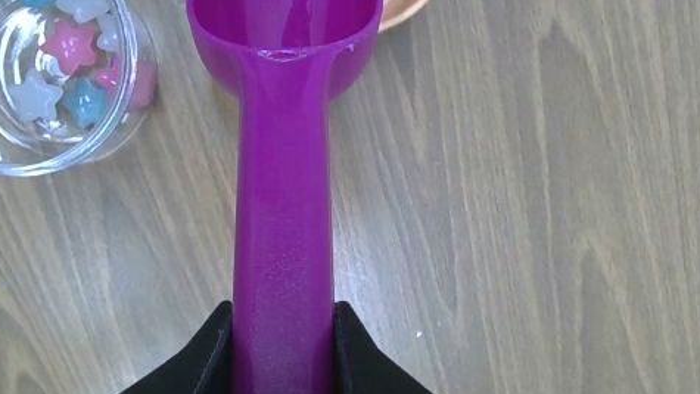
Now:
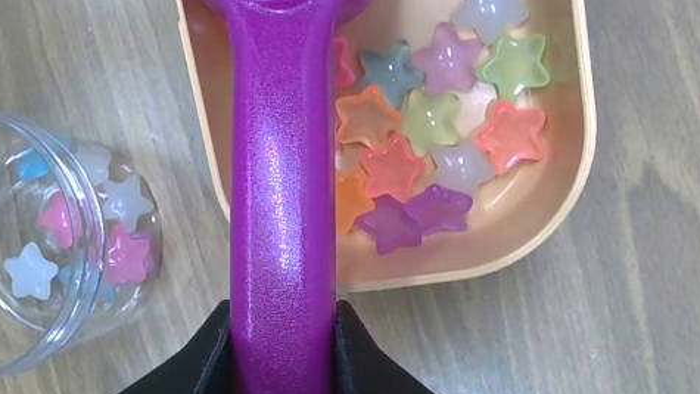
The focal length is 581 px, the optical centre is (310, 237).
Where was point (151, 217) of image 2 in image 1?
[148, 49]
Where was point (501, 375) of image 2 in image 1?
[439, 188]
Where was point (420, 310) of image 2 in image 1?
[377, 130]
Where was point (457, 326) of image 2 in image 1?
[407, 148]
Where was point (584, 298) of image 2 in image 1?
[502, 127]
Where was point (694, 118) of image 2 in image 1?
out of view
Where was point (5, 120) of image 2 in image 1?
out of view
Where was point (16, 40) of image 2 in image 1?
out of view
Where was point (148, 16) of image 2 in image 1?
out of view
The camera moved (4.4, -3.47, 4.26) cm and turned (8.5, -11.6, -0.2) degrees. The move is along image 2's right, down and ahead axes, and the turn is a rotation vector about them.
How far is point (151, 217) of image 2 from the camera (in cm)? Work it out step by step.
Same point in image 1: (148, 49)
Lens distortion: small
With the camera's turn undone = (148, 49) rotated by (-8.5, 11.6, 0.2) degrees = (274, 145)
Shift in x = 274 − 151 = 123 px
Pixels from centre = 274 − 310 = -36 px
Depth = (focal length × move right − pixels from centre × move ahead) / shift = (581 × 4.4 − (-36) × 4.26) / 123 = (2556.4 − (-153.36)) / 123 = 2709.76 / 123 = 22.0 cm
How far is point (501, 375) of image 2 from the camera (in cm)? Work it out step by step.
Same point in image 1: (439, 188)
Lens distortion: small
With the camera's turn undone = (439, 188) rotated by (-8.5, 11.6, 0.2) degrees = (570, 275)
Shift in y = 275 − 375 = -100 px
Pixels from centre = 275 − 237 = 38 px
Depth = (focal length × move down − pixels from centre × move ahead) / shift = (581 × (-3.47) − 38 × 4.26) / (-100) = (-2016.07 − 161.88) / (-100) = -2177.95 / (-100) = 21.8 cm
